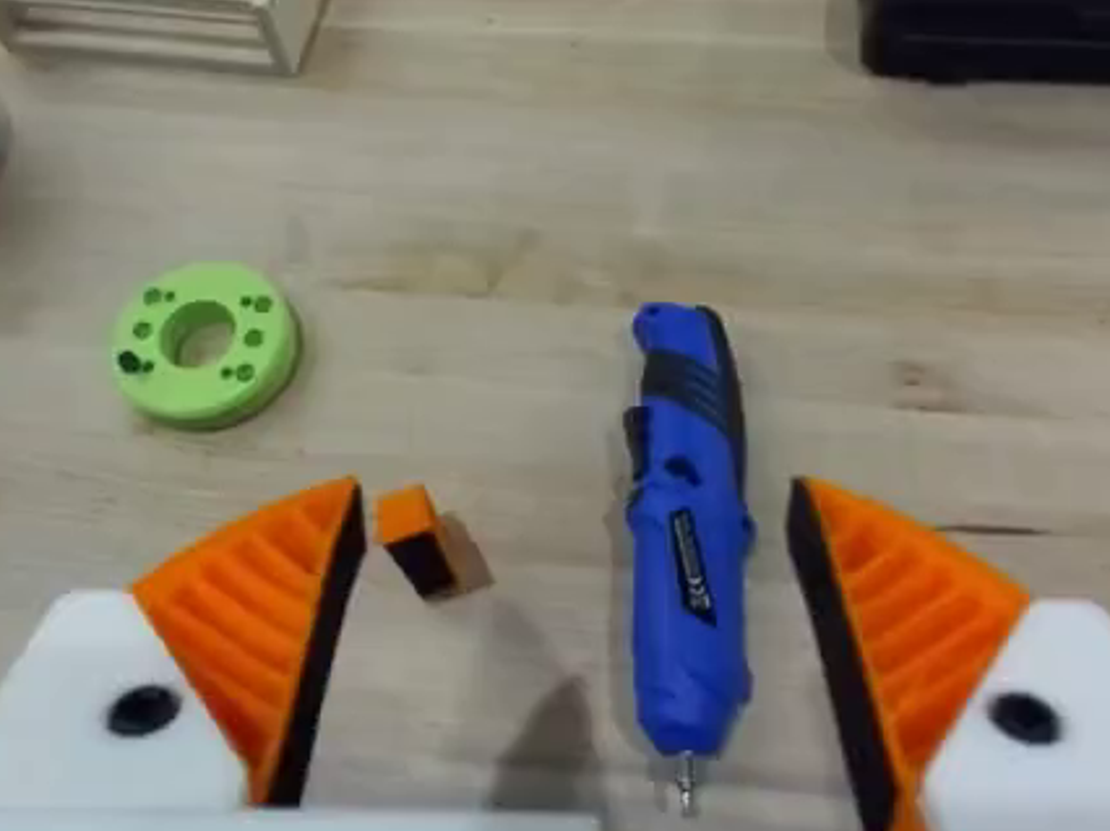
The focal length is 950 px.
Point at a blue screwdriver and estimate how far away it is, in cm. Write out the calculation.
Position in the image: (686, 423)
Endpoints: (679, 304), (700, 762)
Apparent size = √((700 − 679)² + (762 − 304)²) = 458 px
Real size ≈ 20.3 cm
Depth = focal length × real size / apparent size = 950 × 20.3 / 458 = 42.1 cm
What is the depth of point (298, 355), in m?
0.485
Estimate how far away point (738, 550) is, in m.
0.406
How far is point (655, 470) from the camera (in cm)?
41.5
